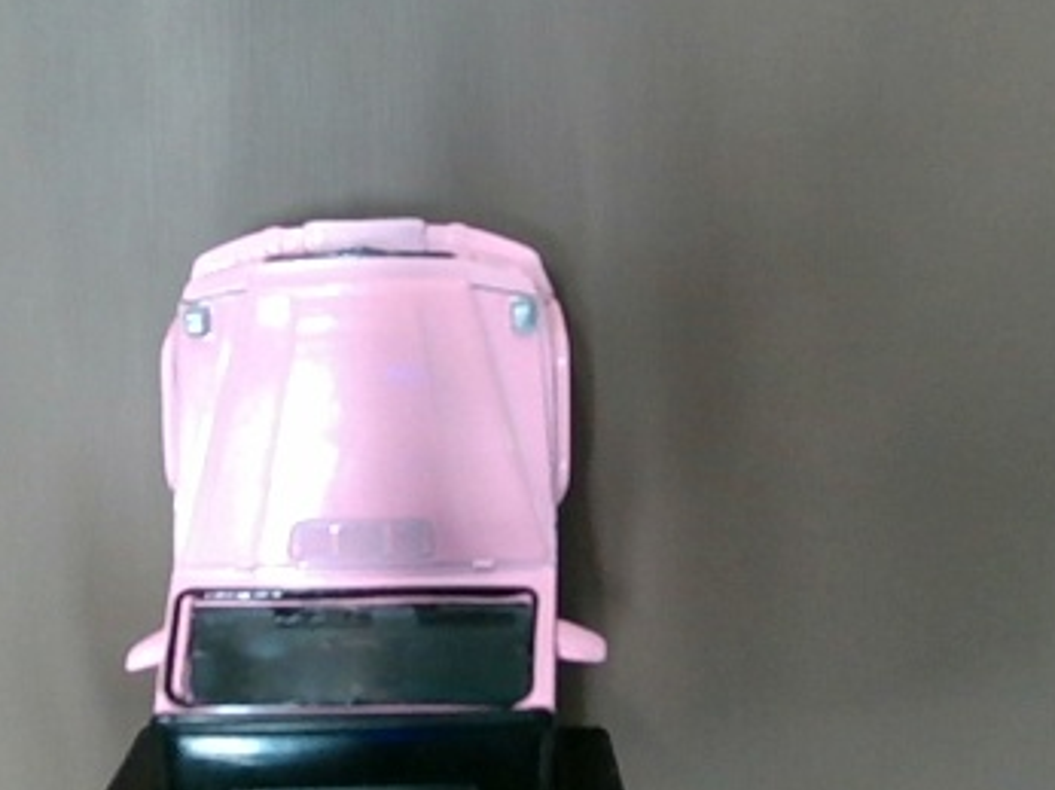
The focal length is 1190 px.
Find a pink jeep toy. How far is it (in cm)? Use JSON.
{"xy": [364, 373], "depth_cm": 14.6}
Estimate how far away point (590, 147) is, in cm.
16.2
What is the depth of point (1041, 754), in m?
0.17
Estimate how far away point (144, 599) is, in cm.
17.2
